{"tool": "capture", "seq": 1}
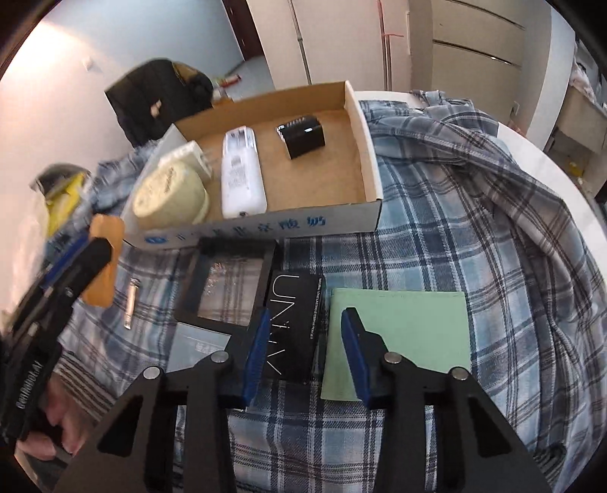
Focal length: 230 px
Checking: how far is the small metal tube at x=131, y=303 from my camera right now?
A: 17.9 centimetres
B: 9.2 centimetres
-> A
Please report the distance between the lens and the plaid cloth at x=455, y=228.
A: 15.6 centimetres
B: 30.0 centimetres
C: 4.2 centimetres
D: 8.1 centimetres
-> A
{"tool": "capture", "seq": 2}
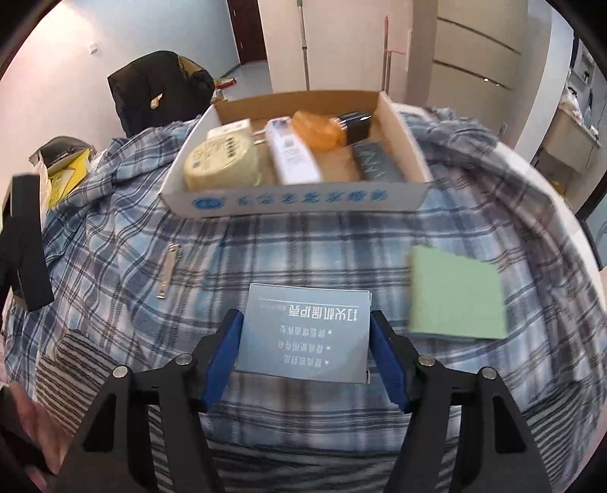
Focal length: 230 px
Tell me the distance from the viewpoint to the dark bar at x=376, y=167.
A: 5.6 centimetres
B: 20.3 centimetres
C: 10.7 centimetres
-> B
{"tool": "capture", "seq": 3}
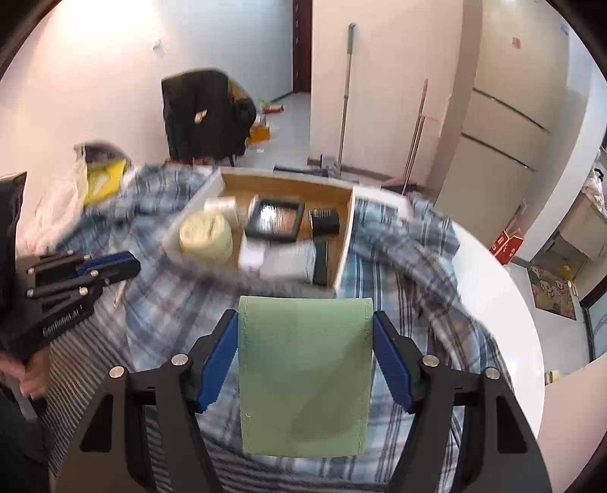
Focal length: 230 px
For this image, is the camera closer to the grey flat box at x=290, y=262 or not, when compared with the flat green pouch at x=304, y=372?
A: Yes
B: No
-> B
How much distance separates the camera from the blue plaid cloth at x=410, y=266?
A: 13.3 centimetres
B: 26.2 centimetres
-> B
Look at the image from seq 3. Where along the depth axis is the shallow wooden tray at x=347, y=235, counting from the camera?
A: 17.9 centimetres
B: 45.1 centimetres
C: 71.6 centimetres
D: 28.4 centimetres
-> D
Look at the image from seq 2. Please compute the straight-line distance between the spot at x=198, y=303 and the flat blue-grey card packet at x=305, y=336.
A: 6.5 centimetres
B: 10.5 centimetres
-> B
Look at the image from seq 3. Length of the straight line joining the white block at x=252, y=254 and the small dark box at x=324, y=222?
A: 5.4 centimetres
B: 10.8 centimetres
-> B
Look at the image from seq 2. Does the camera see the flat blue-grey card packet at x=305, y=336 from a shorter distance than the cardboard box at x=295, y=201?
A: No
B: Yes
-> B
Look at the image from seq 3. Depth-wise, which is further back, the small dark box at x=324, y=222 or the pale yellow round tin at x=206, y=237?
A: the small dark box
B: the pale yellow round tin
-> A
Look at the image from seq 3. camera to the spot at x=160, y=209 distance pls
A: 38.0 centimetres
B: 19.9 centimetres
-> A
